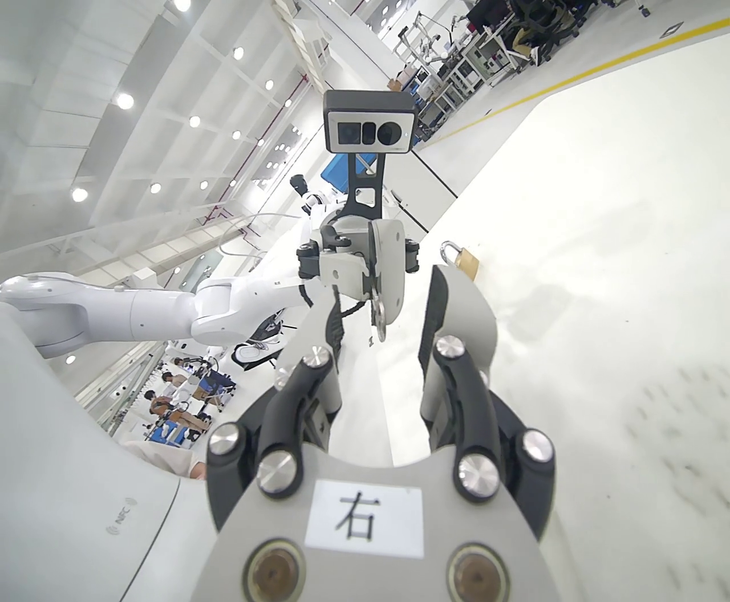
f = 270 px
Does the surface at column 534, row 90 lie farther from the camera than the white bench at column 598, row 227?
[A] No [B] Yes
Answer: B
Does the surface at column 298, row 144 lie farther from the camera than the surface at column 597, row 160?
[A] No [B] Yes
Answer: B
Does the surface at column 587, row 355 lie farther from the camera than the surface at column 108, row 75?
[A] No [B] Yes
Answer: A
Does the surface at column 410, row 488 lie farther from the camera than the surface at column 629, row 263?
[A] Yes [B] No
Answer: B
